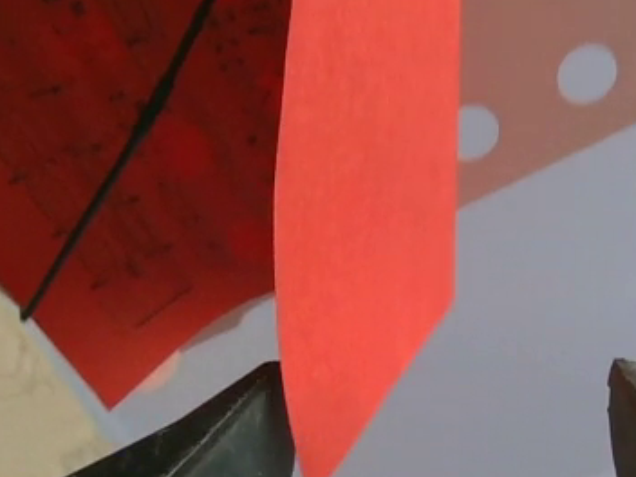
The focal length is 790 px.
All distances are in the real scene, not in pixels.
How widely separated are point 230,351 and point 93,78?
1.987ft

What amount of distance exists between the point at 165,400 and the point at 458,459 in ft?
1.052

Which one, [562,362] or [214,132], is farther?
[562,362]

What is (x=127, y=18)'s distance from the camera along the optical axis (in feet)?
0.792

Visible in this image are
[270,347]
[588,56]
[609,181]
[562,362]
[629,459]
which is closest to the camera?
[629,459]

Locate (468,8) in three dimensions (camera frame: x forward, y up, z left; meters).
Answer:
(0.233, 0.069, -0.045)

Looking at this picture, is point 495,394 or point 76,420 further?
point 76,420

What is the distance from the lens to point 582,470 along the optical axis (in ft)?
2.514

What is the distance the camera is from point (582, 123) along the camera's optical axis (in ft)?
0.826

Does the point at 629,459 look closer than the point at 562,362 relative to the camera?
Yes

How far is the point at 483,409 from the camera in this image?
2.559ft

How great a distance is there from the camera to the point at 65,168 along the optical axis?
262 millimetres

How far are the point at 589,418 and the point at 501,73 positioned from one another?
59.8 cm

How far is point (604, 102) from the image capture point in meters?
0.247

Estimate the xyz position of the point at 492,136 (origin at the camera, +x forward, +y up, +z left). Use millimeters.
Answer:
(256, 34, -58)

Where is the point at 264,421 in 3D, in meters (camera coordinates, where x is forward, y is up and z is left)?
(0.124, -0.029, 0.008)

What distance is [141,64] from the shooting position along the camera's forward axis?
248mm

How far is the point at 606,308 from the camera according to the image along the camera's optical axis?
71.6 cm

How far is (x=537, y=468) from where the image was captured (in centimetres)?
77.9

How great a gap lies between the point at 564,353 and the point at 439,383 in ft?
0.429

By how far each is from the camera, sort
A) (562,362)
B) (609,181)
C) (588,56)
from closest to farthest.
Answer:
(588,56) → (609,181) → (562,362)

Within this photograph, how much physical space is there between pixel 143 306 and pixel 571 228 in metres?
0.517
